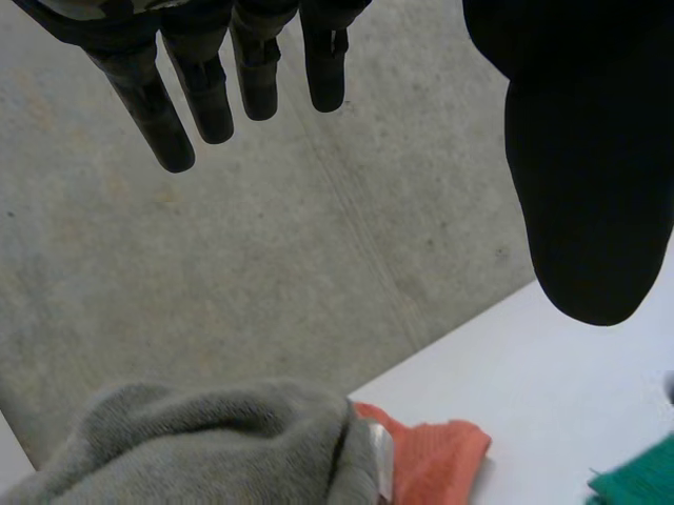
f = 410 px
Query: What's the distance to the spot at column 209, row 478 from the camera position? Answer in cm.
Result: I'd say 22.3 cm.
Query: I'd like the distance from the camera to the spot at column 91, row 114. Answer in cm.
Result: Estimated at 59.8 cm.
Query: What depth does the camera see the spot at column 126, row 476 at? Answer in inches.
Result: Roughly 8.8 in from the viewpoint.
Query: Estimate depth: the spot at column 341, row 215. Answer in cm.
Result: Estimated at 67.5 cm.
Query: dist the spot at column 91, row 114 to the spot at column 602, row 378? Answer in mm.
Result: I get 722 mm.
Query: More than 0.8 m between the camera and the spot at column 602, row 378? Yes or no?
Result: No.
